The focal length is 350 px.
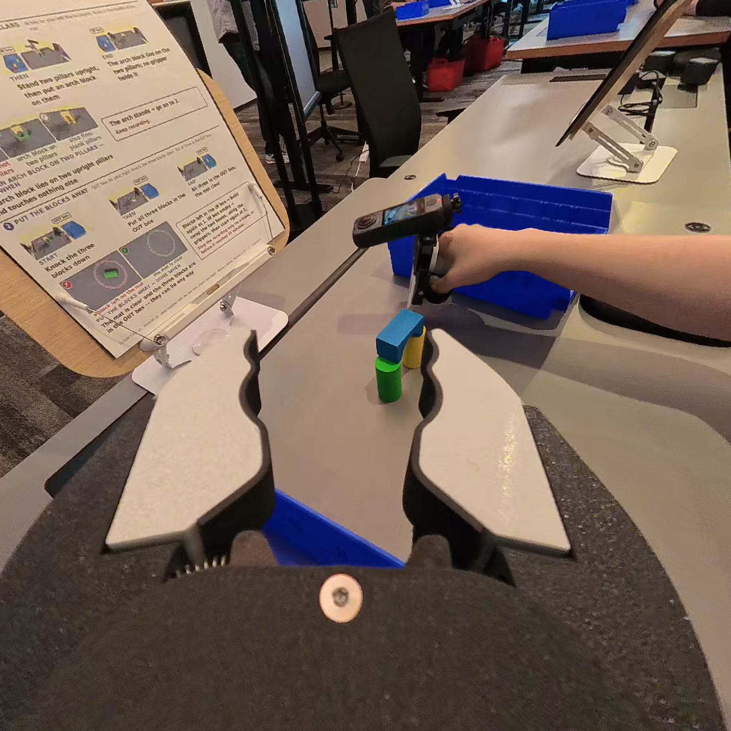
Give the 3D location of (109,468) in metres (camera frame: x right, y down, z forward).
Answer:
(-0.053, 0.021, 0.069)

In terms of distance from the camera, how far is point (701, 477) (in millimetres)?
367

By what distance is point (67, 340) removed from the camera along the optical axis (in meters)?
0.32

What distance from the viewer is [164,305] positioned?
1.244 ft

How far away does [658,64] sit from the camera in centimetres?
128.4

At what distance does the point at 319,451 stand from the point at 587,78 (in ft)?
5.98

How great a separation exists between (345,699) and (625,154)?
1122mm

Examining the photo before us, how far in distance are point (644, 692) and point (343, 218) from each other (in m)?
0.86

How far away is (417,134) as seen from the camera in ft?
5.16

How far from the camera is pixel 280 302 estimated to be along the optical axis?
0.62m

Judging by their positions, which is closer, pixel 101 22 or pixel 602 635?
pixel 602 635

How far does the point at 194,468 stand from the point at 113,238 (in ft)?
1.25

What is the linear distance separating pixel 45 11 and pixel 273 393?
1.465 feet

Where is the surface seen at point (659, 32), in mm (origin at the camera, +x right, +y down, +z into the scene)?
(552, -635, 677)

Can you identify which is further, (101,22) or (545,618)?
(101,22)

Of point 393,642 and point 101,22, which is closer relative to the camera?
point 393,642

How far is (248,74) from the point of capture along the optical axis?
260.7 cm

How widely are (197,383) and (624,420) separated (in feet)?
1.53

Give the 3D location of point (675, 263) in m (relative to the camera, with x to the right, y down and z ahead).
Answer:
(0.288, -0.097, 0.344)

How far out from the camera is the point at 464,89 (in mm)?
4012

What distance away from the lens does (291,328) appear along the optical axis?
1.875 ft
